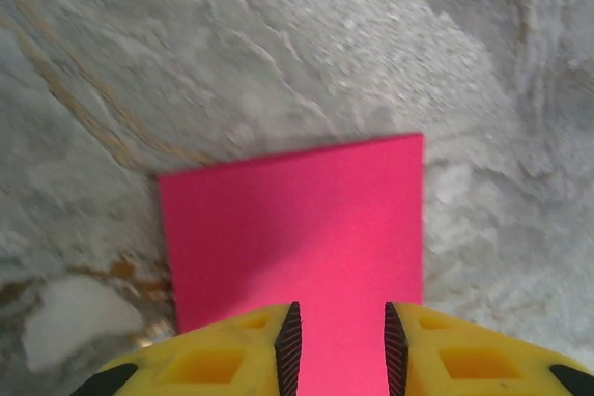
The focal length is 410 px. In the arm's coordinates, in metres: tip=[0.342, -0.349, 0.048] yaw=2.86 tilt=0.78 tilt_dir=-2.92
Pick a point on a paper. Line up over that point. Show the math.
Paper: at (295, 222)
Going straight down, the gripper lands at: (277, 289)
Error right in the picture ≈ 0.006 m
Error up in the picture ≈ 0.018 m
Picture right, in the arm's axes = (cos(yaw), sin(yaw)) = (cos(2.86), sin(2.86)) = (-0.961, 0.278)
Picture up, in the arm's axes = (-sin(yaw), cos(yaw)) = (-0.278, -0.961)
Move = error right * picture right + error up * picture up = 0.006 * (-0.961, 0.278) + 0.018 * (-0.278, -0.961) = (-0.011, -0.016) m
Goal = tip + move = (0.342, -0.349) + (-0.011, -0.016) = (0.331, -0.365) m
Length of the move = sqrt((-0.011)^2 + (-0.016)^2) = 0.019 m
Lined up to begin with (within 0.02 m)? 0.019 < 0.02, so yes
